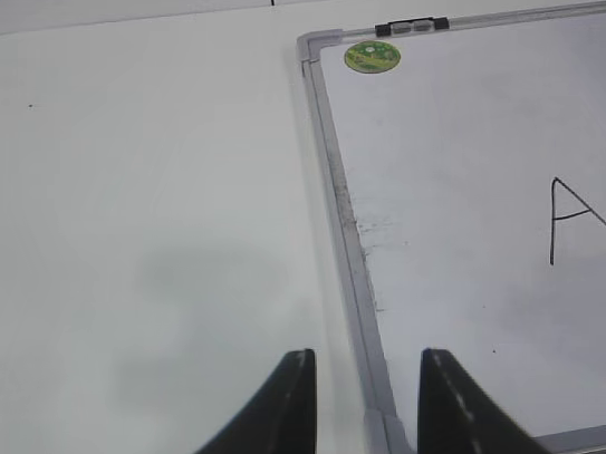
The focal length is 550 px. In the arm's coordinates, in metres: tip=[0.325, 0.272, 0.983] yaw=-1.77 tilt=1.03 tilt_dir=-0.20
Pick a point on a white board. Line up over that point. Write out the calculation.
White board: at (458, 139)
Spot straight below the gripper: below the image
Offset right in the image ≈ 0.081 m
Offset up in the image ≈ 0.310 m
Image right, in the arm's axes = (cos(yaw), sin(yaw)) = (cos(-1.77), sin(-1.77)) = (-0.198, -0.980)
Image up, in the arm's axes = (-sin(yaw), cos(yaw)) = (0.980, -0.198)
Move = offset right × image right + offset up × image up = 0.081 × (-0.198, -0.980) + 0.310 × (0.980, -0.198) = (0.288, -0.141) m
Goal = tip + move = (0.325, 0.272) + (0.288, -0.141) = (0.613, 0.131) m
Distance to move = √(0.288² + (-0.141)²) = 0.321 m
Lined up to begin with (within 0.02 m)? 0.321 ≥ 0.02, so no
